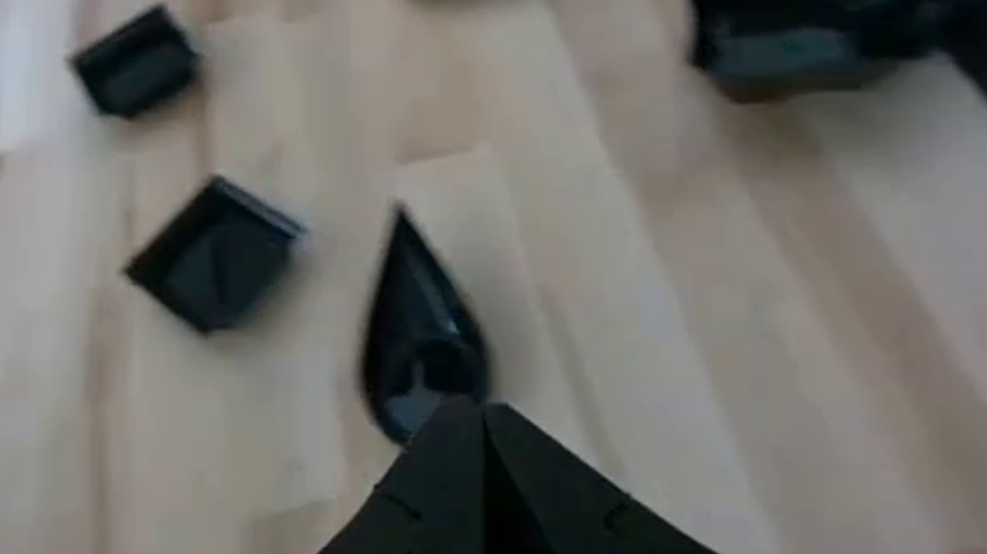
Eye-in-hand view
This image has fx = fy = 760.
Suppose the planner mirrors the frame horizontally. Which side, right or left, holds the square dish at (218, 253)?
right
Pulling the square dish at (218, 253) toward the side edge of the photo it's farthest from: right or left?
right
